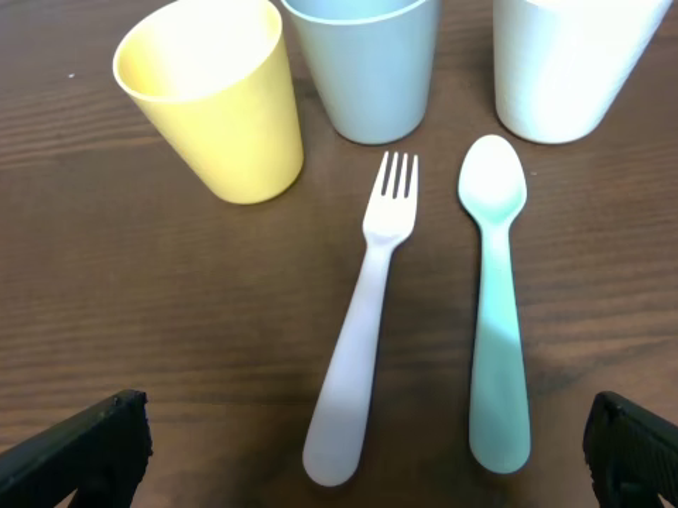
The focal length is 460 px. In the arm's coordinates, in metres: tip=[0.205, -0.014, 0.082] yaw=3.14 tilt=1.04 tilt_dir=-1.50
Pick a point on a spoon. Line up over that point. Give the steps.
Spoon: at (490, 182)
Going straight down, the gripper lands at: (387, 478)
Offset right in the picture ≈ 0.057 m
Offset up in the picture ≈ 0.136 m
Picture right, in the arm's axes = (cos(yaw), sin(yaw)) = (cos(3.14), sin(3.14)) = (-1.000, 0.002)
Picture up, in the arm's axes = (-sin(yaw), cos(yaw)) = (-0.002, -1.000)
Move = offset right * picture right + offset up * picture up = 0.057 * (-1.000, 0.002) + 0.136 * (-0.002, -1.000) = (-0.057, -0.136) m
New position = tip + move = (0.205, -0.014) + (-0.057, -0.136) = (0.148, -0.150) m
Distance to move = sqrt((-0.057)^2 + (-0.136)^2) = 0.147 m
Lined up already (within 0.02 m)? 0.147 >= 0.02, so no
